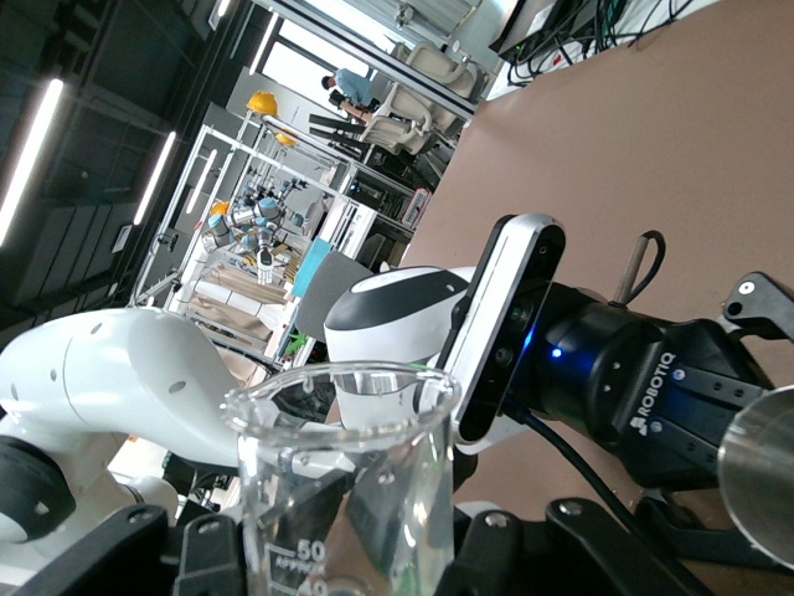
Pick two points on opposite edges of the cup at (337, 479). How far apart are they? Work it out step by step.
Physical span ≈ 4.4 cm
Endpoints: (241, 479), (452, 479)
Apparent span = 452 − 241 = 211 px
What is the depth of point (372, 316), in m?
0.28
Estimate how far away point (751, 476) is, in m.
0.12
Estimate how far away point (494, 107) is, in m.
1.14
